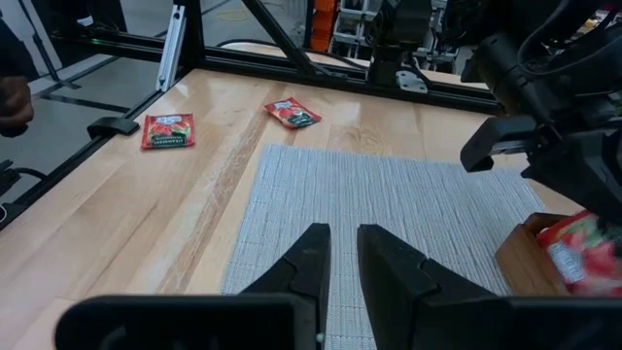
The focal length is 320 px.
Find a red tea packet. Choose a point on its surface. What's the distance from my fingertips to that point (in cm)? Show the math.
Where the fingertips would meet: at (344, 228), depth ≈ 10.9 cm
Red tea packet: at (169, 129), depth ≈ 42.4 cm
Forward = object depth - fingertip depth = 42.4 - 10.9 = 31.5 cm
Right of the fingertips ≈ -20.6 cm
Down from the fingertips ≈ -7.9 cm
Distance = sqrt(forward^2 + right^2 + down^2) = sqrt(31.5^2 + (-20.6)^2 + (-7.9)^2) = 38.5 cm
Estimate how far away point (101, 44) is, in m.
0.609
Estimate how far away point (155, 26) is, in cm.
292.7
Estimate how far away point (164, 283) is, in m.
0.263
